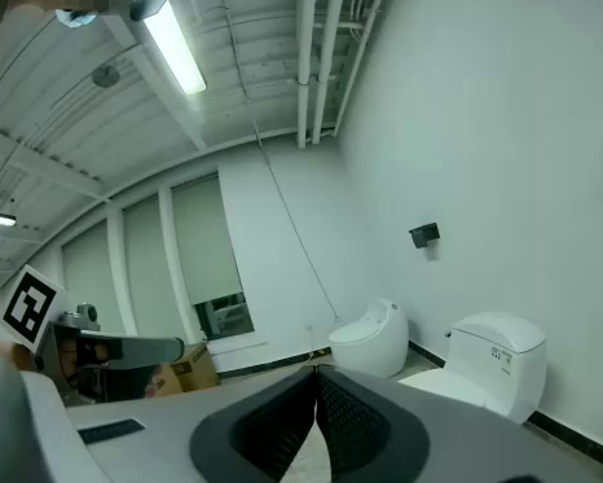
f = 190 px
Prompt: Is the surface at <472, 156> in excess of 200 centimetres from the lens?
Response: Nope

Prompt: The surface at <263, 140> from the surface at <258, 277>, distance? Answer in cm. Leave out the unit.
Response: 185.4

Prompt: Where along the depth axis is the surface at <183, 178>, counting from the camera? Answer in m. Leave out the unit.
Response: 2.498

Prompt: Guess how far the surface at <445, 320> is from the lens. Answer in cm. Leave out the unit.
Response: 106.9

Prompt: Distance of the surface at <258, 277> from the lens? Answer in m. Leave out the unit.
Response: 2.191

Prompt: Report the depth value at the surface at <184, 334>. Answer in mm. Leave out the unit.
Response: 2038

